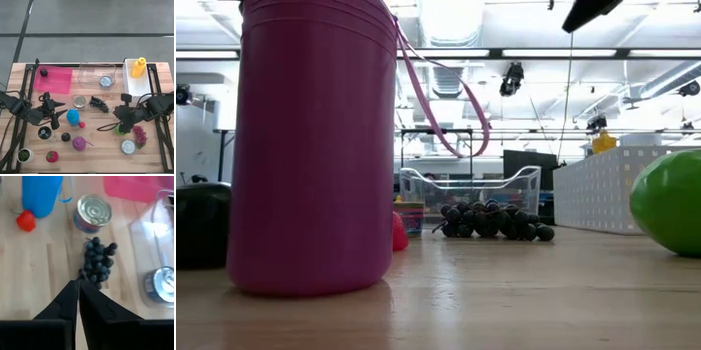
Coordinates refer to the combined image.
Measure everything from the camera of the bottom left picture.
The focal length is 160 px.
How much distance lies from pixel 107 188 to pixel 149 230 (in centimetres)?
16.6

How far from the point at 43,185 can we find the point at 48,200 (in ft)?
0.151

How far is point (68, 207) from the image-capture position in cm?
38.9

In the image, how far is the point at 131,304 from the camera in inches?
14.62

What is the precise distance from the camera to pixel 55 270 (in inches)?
12.91

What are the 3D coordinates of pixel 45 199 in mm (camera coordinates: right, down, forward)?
(-81, -123, 296)

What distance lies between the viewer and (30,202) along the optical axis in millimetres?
304

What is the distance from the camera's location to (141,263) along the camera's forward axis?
1.369 ft

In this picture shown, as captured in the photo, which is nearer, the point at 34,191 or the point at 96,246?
the point at 34,191

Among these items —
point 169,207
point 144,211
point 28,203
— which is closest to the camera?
point 28,203

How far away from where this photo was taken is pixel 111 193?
443 millimetres

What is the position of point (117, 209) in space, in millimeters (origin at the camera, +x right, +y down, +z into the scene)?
(83, -147, 446)

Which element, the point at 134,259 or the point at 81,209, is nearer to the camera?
the point at 81,209

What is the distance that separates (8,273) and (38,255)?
72mm

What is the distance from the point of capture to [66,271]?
33.7 centimetres

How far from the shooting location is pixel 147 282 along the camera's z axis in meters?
0.387

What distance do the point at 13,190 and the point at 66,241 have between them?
0.565 feet
